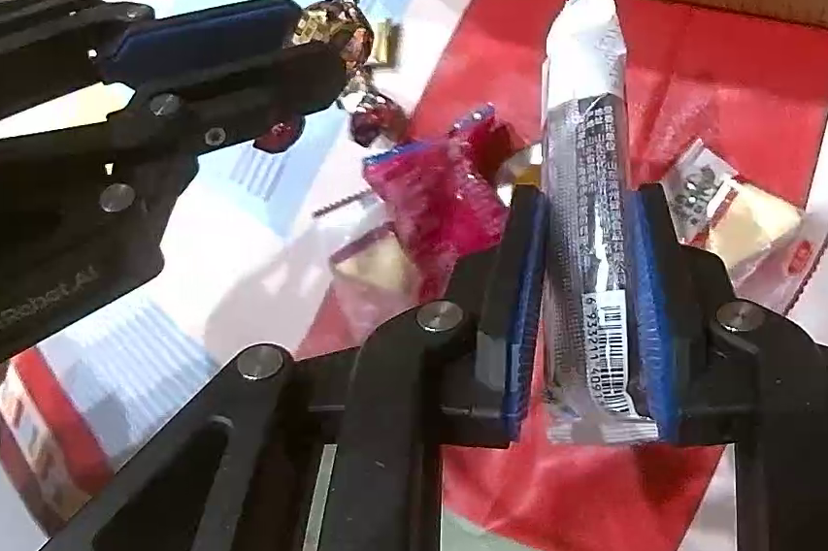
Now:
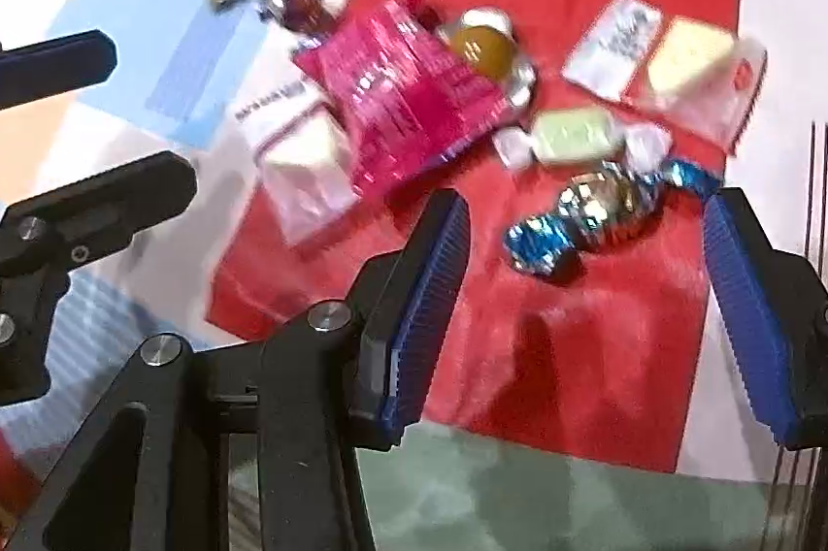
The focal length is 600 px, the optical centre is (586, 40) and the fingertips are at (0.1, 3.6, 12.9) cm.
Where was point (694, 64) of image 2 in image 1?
[752, 242]
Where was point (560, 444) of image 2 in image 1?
out of view
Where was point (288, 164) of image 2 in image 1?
[357, 278]
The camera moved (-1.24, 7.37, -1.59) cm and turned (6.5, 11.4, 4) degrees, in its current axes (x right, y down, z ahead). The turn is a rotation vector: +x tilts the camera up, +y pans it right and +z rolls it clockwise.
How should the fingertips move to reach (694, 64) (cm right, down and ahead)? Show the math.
Same point in image 1: (752, 242)
Lens distortion: large, but it has little effect on this depth
Without the rotation = (752, 242) rotated by (-6.5, -11.4, -4) degrees = (649, 304)
Shift in y = 304 - 64 = 240 px
Pixels from centre = 304 - 40 = 264 px
Depth = (focal length * move down - pixels from centre * move ahead) / shift = (600 * 7.37 - 264 * (-1.59)) / 240 = (4422 - (-419.76)) / 240 = 4841.76 / 240 = 20.2 cm
Right of the camera = (x - centre x) * depth / focal length = (694 - 586) * 20.2 / 600 = 3.6 cm
Down from the camera = (y - centre y) * depth / focal length = (64 - 40) * 20.2 / 600 = 0.8 cm
From the fingertips = (right, down, depth) - fingertips = (3.6, 0.8, 20.2) - (0.1, 3.6, 12.9) = (3.5, -2.8, 7.3) cm
Would closing now pinch that exact spot? no
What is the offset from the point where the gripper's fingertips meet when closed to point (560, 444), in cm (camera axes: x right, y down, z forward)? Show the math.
Same point in image 1: out of view, so can't triangulate
Depth ≈ 13.4 cm
Right of the camera ≈ -0.7 cm
Down from the camera ≈ 10.8 cm
From the fingertips = (right, down, depth) - fingertips = (-0.7, 10.8, 13.4) - (0.1, 3.6, 12.9) = (-0.8, 7.2, 0.5) cm
Would closing now pinch that exact spot? no
